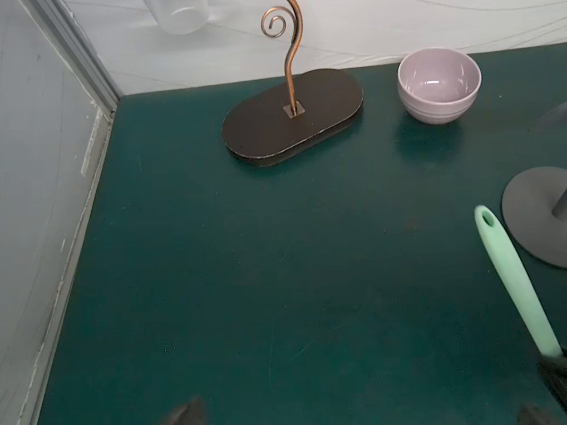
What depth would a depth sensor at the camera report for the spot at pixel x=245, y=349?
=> about 408 millimeters
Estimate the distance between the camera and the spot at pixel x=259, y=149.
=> about 528 millimeters
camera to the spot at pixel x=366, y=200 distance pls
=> about 471 millimeters
